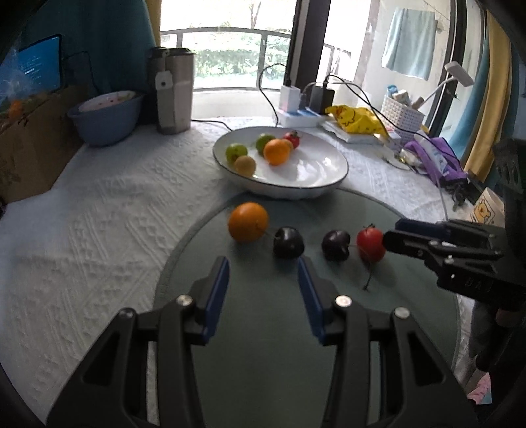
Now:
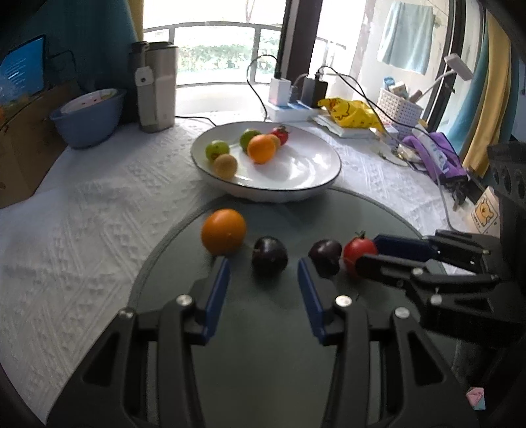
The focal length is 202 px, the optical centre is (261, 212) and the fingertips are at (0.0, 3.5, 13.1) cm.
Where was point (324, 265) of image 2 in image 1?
[335, 253]
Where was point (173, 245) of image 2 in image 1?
[199, 236]
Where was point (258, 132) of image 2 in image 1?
[273, 137]
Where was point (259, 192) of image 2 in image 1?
[277, 189]
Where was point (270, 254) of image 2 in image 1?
[290, 241]
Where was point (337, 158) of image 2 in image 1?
[344, 161]
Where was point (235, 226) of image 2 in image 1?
[260, 216]
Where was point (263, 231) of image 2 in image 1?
[282, 222]
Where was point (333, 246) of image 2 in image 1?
[343, 235]
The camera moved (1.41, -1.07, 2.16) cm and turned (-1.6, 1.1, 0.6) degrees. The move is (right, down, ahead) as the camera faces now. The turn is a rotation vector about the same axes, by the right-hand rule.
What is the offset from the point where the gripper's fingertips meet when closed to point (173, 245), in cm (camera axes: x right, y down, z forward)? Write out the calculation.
Same point in image 1: (199, 236)
Lens distortion: too large to triangulate
Estimated depth ≈ 15.5 cm
Right of the camera ≈ -7.3 cm
Down from the camera ≈ 2.8 cm
From the fingertips = (right, down, depth) − fingertips = (-7.3, 2.8, 15.5) − (0.0, 3.5, 13.1) = (-7.3, -0.7, 2.4) cm
Is that point where the fingertips would close? no
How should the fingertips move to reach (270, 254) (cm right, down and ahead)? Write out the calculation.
Same point in image 1: (290, 241)
Lens distortion: small
Corrected for the turn = (290, 241) rotated by (1.6, -1.1, -0.6) degrees = (286, 235)
Disparity in y = 235 − 254 = -19 px
Pixels from centre = 235 − 212 = 23 px
Depth = (focal length × move down − pixels from centre × move ahead) / disparity = (202 × (-1.07) − 23 × 2.16) / (-19) = (-216.14 − 49.68) / (-19) = -265.82 / (-19) = 14.0 cm
Right of the camera = (x − centre x) × depth / focal length = (270 − 261) × 14.0 / 202 = 0.6 cm
Down from the camera = (y − centre y) × depth / focal length = (254 − 212) × 14.0 / 202 = 2.9 cm
From the fingertips = (right, down, depth) − fingertips = (0.6, 2.9, 14.0) − (0.0, 3.5, 13.1) = (0.6, -0.6, 0.9) cm
Is that point where the fingertips would close? maybe
